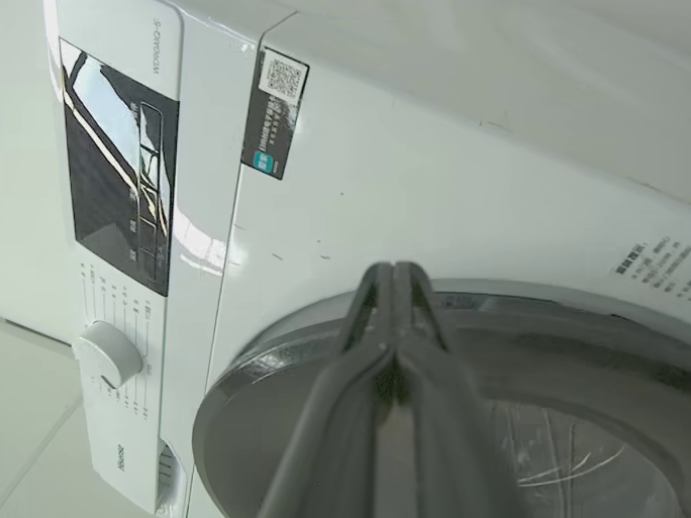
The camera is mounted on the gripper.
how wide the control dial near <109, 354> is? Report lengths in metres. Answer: approximately 0.053 m
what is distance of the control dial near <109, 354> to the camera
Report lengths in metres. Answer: approximately 0.395 m
